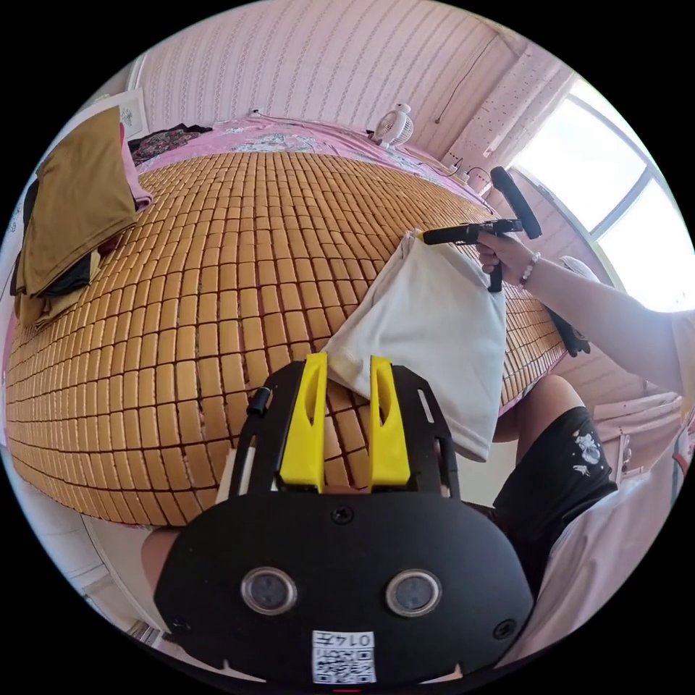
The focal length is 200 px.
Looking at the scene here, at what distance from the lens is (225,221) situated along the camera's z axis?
0.264m

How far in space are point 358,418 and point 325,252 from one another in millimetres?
242

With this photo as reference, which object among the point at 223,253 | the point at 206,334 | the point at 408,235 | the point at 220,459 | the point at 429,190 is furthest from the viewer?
the point at 429,190

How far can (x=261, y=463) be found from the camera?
0.062 meters

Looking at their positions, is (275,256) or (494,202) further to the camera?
(494,202)

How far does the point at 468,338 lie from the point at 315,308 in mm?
239

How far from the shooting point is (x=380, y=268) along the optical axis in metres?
0.310

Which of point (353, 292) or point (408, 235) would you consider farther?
point (408, 235)

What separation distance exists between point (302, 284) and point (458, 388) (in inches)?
9.93

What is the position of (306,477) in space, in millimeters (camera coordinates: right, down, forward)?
(-14, 41, 60)

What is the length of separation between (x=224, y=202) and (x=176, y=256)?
164 mm

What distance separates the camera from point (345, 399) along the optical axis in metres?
0.213

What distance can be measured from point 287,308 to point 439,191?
890mm

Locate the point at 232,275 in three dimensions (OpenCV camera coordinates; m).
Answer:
(-0.150, -0.103, 0.228)

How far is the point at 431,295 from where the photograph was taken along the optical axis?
30.3 centimetres

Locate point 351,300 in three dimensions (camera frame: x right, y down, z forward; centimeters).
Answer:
(0.4, -7.2, 26.7)

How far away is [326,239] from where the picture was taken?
30.3 centimetres

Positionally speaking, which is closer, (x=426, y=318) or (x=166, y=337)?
(x=166, y=337)

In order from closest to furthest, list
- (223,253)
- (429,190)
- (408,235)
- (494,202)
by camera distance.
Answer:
(223,253), (408,235), (429,190), (494,202)

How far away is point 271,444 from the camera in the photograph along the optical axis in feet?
0.227

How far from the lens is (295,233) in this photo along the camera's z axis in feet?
0.950

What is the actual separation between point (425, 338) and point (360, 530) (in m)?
0.256

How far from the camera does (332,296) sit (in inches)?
10.27
